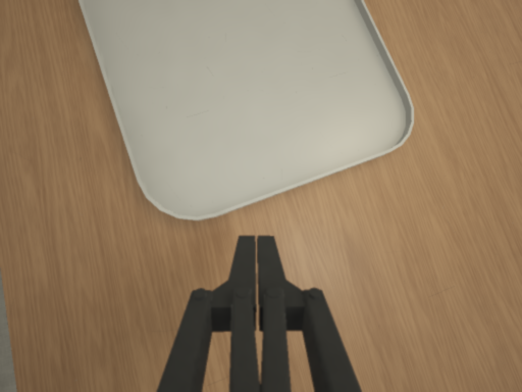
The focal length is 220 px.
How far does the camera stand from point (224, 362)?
16.5 cm

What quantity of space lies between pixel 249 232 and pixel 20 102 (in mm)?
209

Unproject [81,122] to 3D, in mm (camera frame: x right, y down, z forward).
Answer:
(-145, -60, 180)

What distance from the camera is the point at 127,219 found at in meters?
0.17

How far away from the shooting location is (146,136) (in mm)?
182

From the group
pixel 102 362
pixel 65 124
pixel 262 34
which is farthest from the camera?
pixel 262 34

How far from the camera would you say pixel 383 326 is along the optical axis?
18.5 cm

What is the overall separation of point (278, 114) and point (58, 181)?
0.603 feet

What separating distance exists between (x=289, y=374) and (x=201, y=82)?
0.690 feet

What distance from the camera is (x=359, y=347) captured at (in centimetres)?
18.0

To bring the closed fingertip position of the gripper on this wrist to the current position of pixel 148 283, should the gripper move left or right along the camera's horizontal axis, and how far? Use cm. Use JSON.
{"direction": "left", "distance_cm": 8.2}

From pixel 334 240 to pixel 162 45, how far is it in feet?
0.75

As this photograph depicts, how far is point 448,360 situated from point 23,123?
0.40m

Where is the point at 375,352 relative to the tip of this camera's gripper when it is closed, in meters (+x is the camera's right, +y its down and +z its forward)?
(0.096, 0.100, 0.056)

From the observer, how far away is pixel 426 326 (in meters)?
0.19

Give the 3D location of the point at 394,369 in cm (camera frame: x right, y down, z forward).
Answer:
(10.8, 14.1, 18.1)

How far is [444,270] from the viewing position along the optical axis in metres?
0.20

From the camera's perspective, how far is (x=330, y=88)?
8.34 inches

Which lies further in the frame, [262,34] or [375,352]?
[262,34]

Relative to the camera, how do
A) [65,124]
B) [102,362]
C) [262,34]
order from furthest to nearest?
[262,34] → [65,124] → [102,362]

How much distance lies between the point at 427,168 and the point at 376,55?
124 mm

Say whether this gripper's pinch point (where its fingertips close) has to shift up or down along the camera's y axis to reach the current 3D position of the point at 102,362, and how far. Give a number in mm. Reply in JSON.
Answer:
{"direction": "down", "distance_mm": 89}

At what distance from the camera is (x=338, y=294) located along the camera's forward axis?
184mm

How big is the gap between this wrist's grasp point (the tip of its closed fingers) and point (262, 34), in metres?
0.20

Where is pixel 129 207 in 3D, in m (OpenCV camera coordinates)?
(-0.103, 0.008, 0.174)

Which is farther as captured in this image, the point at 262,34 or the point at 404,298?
the point at 262,34
